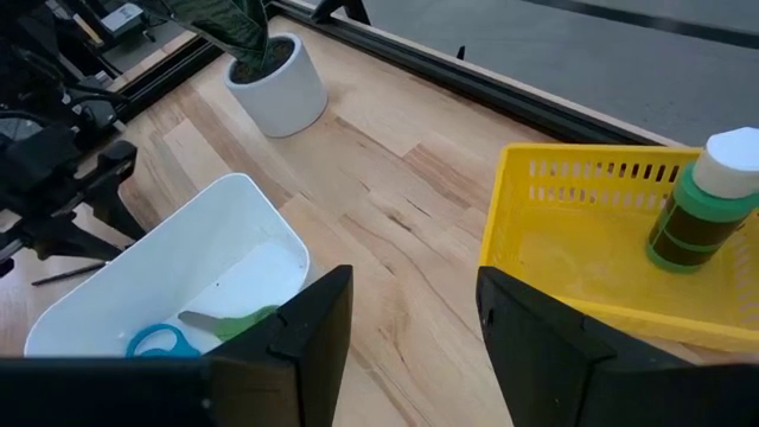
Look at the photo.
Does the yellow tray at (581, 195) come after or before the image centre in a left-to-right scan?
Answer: After.
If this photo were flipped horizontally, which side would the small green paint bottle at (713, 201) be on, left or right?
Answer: Left.
